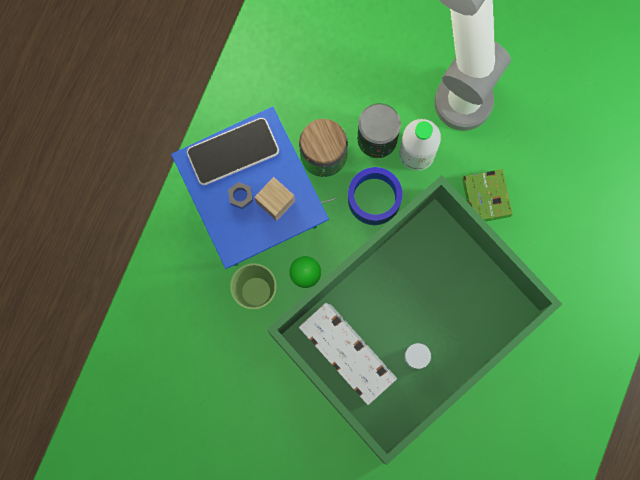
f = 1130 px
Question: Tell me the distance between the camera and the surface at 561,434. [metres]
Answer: 1.98m

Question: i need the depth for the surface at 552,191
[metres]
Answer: 2.06m

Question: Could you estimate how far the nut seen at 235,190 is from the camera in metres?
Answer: 1.93m

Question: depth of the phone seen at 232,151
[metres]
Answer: 1.94m

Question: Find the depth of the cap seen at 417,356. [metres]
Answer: 1.97m

